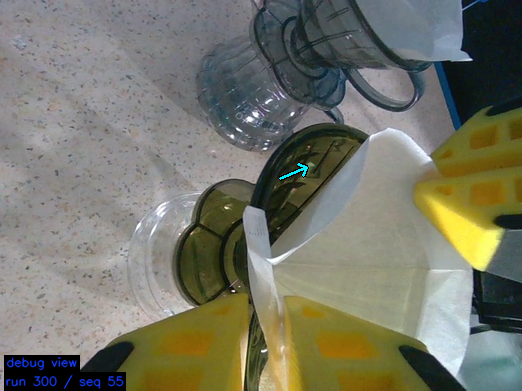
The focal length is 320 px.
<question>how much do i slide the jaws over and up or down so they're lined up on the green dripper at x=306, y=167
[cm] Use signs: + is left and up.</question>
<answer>(-1.7, 2.0)</answer>
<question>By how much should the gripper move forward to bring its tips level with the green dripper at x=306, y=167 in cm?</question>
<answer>6.3</answer>
